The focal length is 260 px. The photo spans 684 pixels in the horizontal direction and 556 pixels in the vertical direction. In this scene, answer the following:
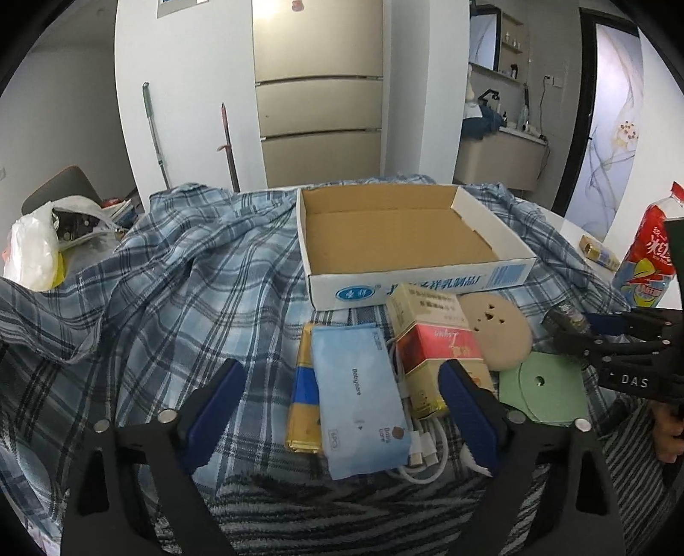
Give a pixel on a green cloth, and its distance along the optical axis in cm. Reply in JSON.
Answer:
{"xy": [543, 389], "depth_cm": 15.7}

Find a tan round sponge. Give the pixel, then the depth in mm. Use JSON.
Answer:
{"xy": [496, 329], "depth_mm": 189}

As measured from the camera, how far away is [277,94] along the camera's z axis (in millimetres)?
801

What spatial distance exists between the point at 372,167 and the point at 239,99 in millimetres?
875

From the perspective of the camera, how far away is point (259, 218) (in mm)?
331

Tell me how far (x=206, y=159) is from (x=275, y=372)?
1.61 metres

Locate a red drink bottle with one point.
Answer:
(650, 252)

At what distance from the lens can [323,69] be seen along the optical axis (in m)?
0.76

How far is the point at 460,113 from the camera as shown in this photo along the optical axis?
1.04 m

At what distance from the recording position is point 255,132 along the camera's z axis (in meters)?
1.28

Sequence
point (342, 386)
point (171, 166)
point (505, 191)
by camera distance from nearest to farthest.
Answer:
1. point (342, 386)
2. point (505, 191)
3. point (171, 166)

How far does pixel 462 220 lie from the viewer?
1.151ft

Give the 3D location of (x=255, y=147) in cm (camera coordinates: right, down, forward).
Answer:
(-51.3, -83.6, 133.6)

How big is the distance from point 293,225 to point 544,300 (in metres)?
0.33

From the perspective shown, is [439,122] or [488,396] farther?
[439,122]

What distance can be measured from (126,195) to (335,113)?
115.83 inches

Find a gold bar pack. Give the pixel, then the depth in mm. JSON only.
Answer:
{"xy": [303, 406], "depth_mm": 137}

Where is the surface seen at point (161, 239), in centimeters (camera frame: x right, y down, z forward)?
(-24.2, -6.5, 28.7)

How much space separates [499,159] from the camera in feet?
4.06

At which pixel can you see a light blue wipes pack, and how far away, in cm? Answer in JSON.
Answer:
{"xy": [359, 397], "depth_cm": 12.0}

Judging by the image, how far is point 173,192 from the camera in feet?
1.11

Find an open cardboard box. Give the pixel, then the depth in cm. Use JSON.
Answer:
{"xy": [410, 239], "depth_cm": 30.6}

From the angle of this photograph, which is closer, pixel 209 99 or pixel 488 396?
pixel 488 396
